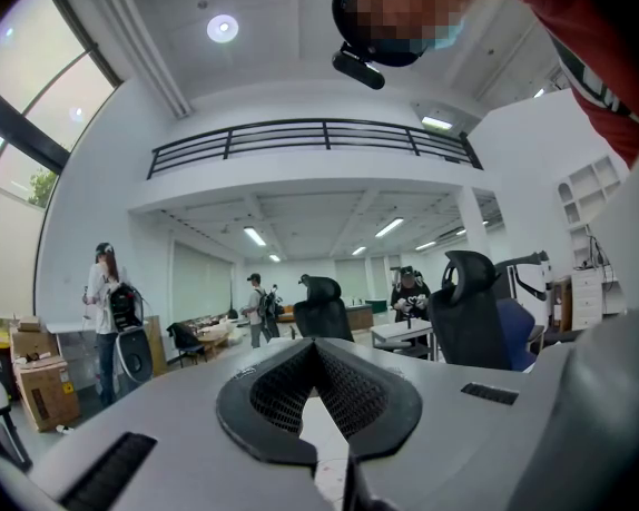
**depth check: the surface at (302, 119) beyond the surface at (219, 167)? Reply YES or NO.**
YES

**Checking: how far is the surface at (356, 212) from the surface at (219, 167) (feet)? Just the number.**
8

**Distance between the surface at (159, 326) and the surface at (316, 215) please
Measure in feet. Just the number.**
11

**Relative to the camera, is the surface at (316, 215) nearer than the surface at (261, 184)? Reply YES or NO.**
NO

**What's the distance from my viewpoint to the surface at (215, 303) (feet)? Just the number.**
13

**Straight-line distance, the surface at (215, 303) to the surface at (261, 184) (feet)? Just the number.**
13

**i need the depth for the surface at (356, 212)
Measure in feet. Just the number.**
10

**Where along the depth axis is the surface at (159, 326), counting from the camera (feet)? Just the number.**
6

